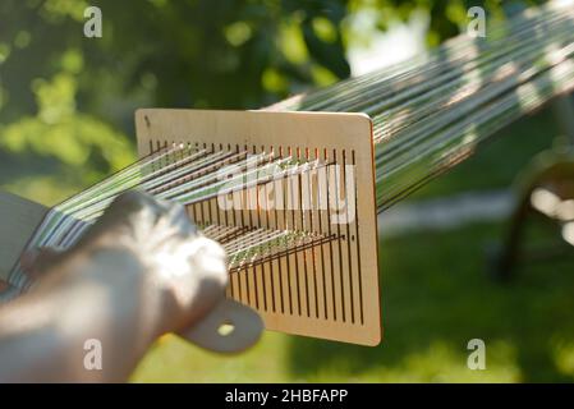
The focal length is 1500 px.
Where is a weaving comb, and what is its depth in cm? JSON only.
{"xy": [297, 272], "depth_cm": 90.4}
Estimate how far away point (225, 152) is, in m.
0.908
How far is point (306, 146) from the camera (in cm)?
88.1
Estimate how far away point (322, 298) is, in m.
0.902
